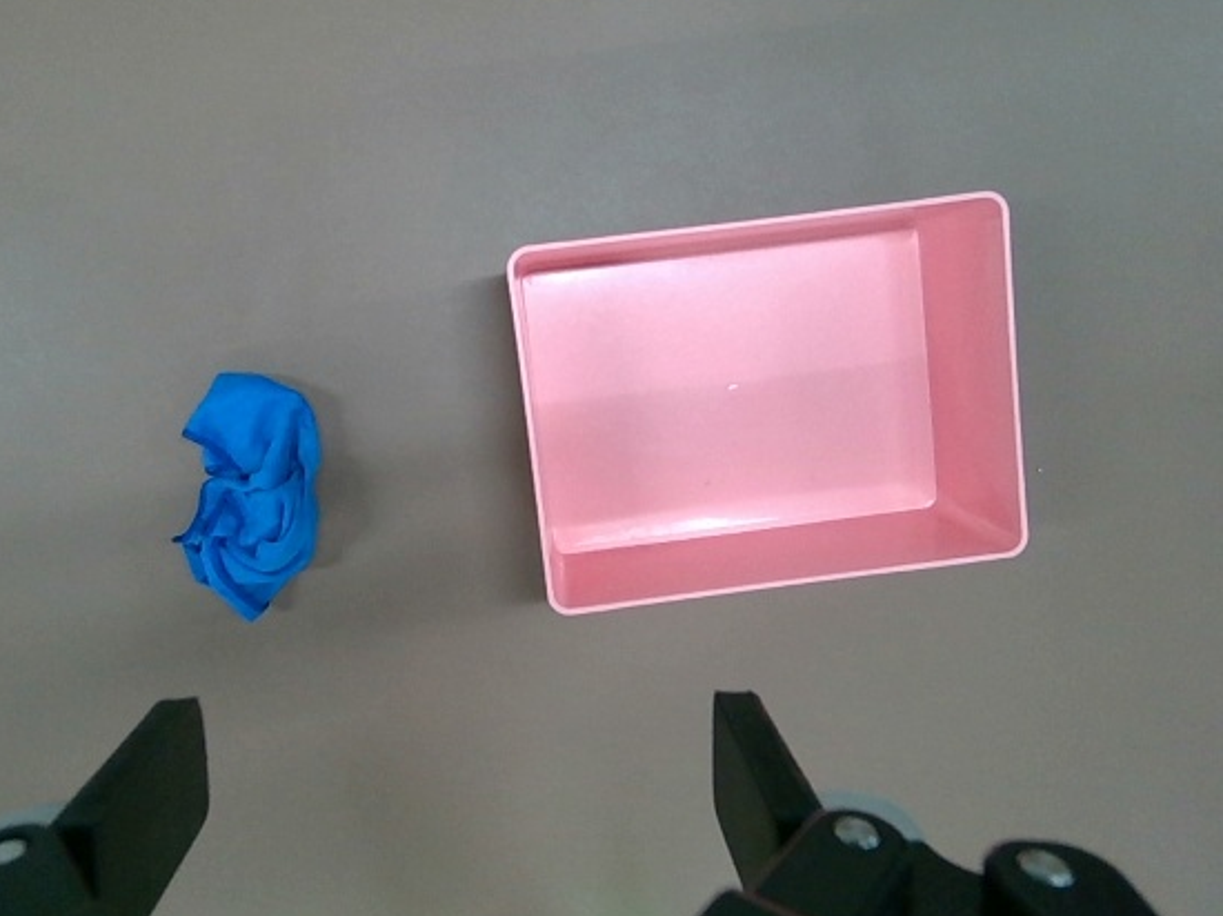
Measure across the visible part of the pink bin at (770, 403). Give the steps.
Real size ≈ 33.5 cm
Opposite edges: (529, 432), (1015, 375)
Size in the image = √((1015 - 529)² + (432 - 375)²) = 489 px
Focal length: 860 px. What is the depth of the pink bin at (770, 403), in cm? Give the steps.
Distance = focal length · real size / size in the image = 860 · 33.5 / 489 = 58.9 cm
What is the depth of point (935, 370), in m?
0.644
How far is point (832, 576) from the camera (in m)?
0.586
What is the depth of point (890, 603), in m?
0.677
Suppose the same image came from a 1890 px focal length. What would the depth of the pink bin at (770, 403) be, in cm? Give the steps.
Distance = focal length · real size / size in the image = 1890 · 33.5 / 489 = 129.5 cm
